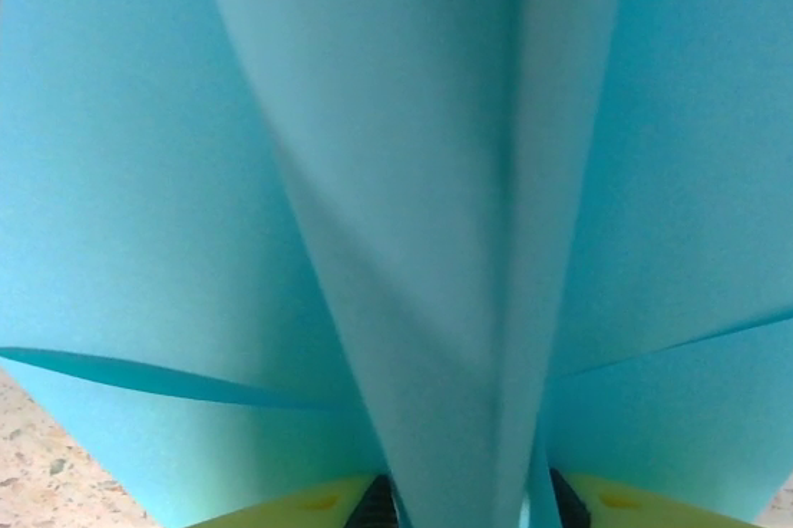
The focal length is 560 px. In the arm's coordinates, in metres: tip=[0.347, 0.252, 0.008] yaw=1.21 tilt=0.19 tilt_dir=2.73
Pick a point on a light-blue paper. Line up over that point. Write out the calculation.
Light-blue paper: pixel (425, 213)
Where the gripper would land: (466, 499)
Offset right in the image ~ -0.006 m
Offset up in the image ~ 0.049 m
Image right, in the arm's axes = (cos(yaw), sin(yaw)) = (cos(1.21), sin(1.21)) = (0.353, 0.936)
Image up, in the arm's axes = (-sin(yaw), cos(yaw)) = (-0.936, 0.353)
Move = offset right * image right + offset up * image up = -0.006 * (0.353, 0.936) + 0.049 * (-0.936, 0.353) = (-0.048, 0.012) m
Target = tip + move = (0.347, 0.252) + (-0.048, 0.012) = (0.299, 0.264) m
Length of the move = sqrt((-0.048)**2 + 0.012**2) = 0.049 m
Lined up before the move (within 0.02 m)? 0.049 >= 0.02, so no
